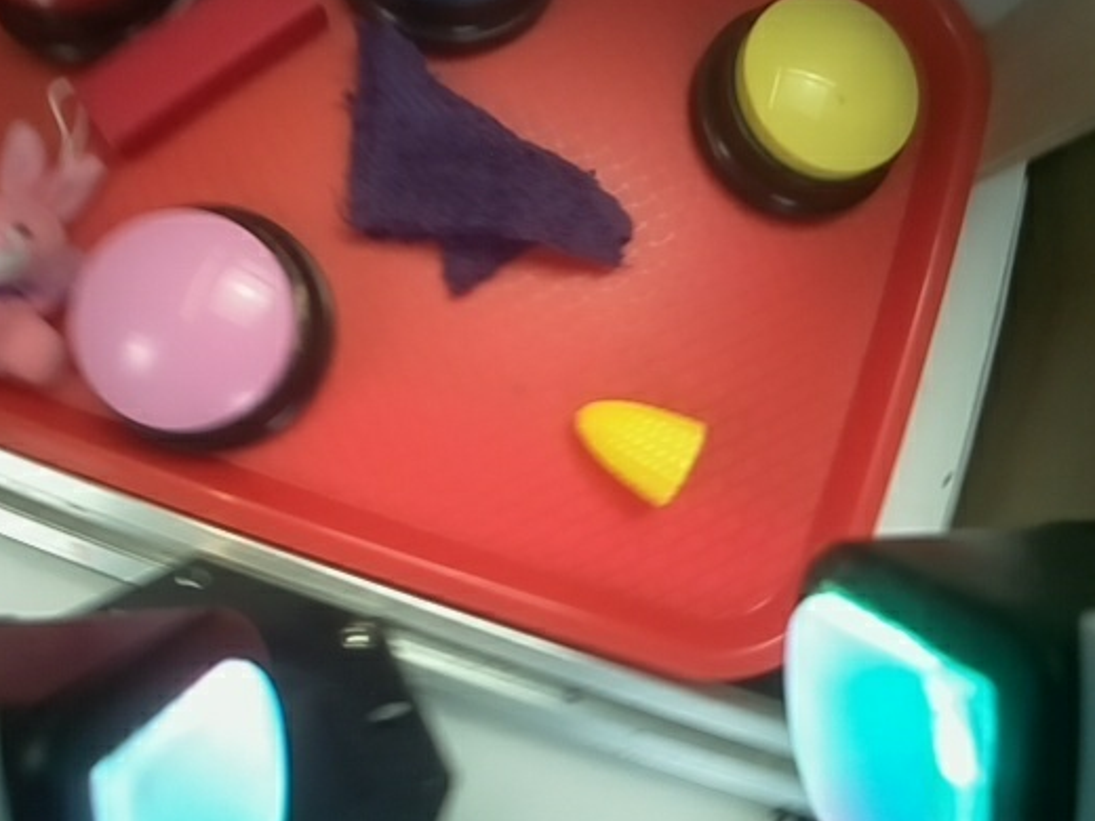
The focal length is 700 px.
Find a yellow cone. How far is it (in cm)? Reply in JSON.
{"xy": [641, 451], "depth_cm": 23.4}
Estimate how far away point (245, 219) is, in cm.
22.2
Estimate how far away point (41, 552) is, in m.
0.228
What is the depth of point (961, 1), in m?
0.265
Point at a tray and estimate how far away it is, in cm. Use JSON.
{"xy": [540, 561], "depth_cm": 25.4}
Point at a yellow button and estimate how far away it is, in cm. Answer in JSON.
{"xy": [824, 87], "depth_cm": 23.6}
